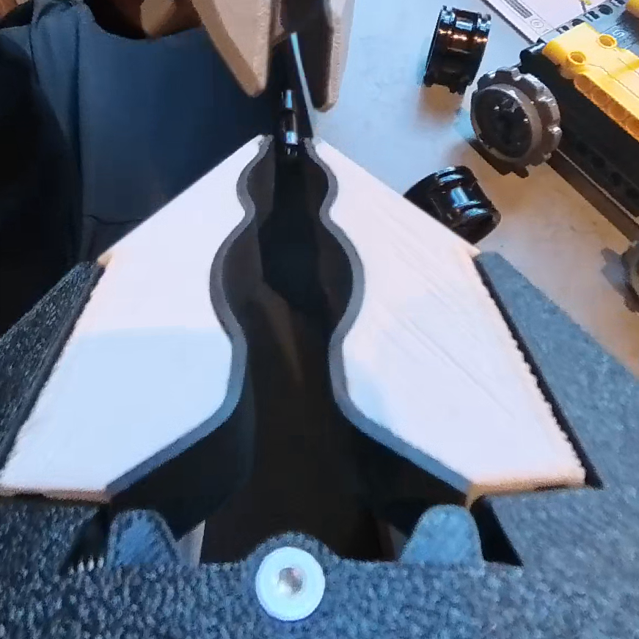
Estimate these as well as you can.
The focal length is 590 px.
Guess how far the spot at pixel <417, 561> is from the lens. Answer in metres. 0.063 metres
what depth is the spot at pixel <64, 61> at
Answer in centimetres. 36.3 centimetres
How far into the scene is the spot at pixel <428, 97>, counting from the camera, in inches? 9.7 inches
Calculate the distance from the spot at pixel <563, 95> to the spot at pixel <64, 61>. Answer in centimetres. 31.5 centimetres
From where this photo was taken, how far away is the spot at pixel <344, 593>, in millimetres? 57 millimetres
